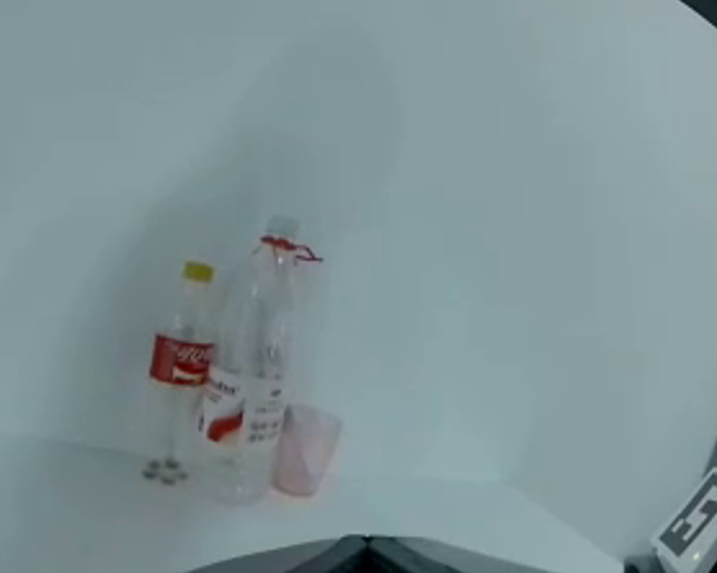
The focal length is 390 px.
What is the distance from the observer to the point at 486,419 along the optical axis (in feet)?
1.90

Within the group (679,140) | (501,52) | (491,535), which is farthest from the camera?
(679,140)

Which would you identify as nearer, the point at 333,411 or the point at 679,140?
the point at 333,411

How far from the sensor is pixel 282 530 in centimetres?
35.1

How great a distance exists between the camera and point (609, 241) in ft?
2.15

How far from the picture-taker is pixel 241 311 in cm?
42.4

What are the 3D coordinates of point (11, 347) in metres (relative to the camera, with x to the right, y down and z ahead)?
(-0.386, 0.054, 0.346)

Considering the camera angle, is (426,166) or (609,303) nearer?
(426,166)

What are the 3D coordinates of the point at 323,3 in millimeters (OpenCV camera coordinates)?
(-43, -357, 446)

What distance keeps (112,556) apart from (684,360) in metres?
1.20

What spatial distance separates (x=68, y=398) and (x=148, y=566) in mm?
231

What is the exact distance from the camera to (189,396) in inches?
15.05

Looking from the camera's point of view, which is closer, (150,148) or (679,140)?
(150,148)

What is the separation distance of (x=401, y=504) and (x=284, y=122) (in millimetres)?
502

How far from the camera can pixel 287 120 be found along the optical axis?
44.3cm

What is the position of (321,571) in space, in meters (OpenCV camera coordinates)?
(-0.009, 0.067, 0.077)

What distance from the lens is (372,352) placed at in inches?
19.79

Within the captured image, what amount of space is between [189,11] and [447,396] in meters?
0.60

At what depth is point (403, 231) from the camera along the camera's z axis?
1.658 ft

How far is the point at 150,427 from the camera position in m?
0.38

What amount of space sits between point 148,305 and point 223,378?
12.3 centimetres

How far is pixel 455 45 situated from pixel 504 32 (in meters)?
0.10

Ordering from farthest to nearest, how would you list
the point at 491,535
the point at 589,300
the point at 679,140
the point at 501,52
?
the point at 679,140 → the point at 589,300 → the point at 501,52 → the point at 491,535
